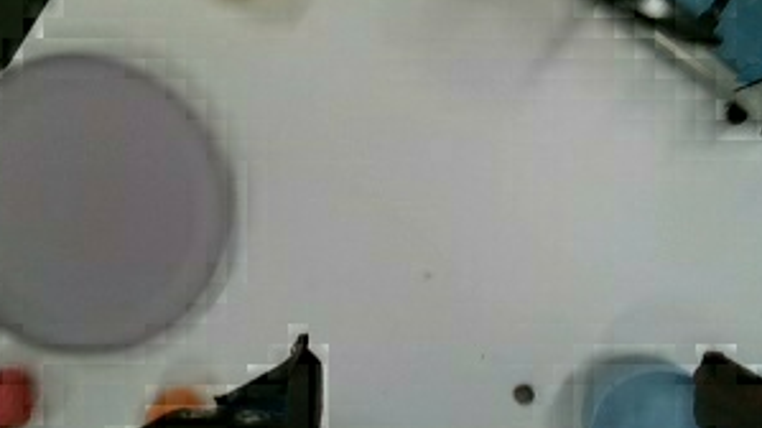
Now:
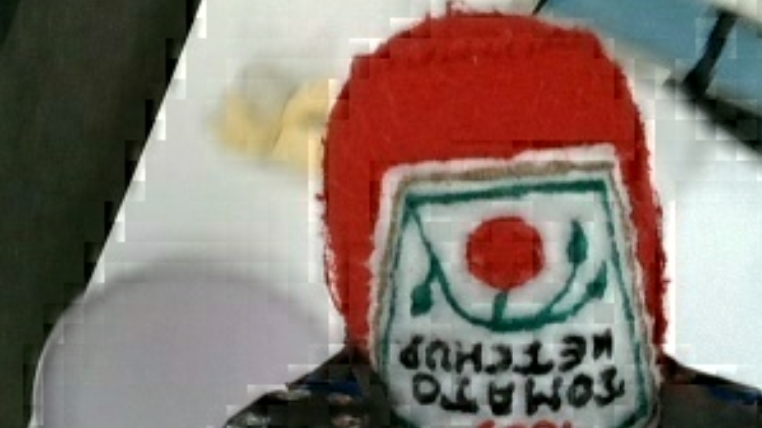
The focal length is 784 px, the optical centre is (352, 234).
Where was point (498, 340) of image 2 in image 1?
out of view
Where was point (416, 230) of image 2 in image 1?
out of view
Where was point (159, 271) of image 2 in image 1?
hidden
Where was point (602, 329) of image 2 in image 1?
out of view
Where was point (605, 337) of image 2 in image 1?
out of view
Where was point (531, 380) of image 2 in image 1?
out of view
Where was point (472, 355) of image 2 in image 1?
out of view
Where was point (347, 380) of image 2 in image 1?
on the gripper
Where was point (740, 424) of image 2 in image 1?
on the gripper
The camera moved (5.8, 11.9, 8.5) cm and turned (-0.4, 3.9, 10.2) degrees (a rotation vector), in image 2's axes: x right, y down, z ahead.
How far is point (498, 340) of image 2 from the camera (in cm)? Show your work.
In image 1: out of view, so can't triangulate
Estimated depth ≈ 13.6 cm
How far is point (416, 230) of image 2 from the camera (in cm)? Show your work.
In image 1: out of view, so can't triangulate
Estimated depth ≈ 13.6 cm
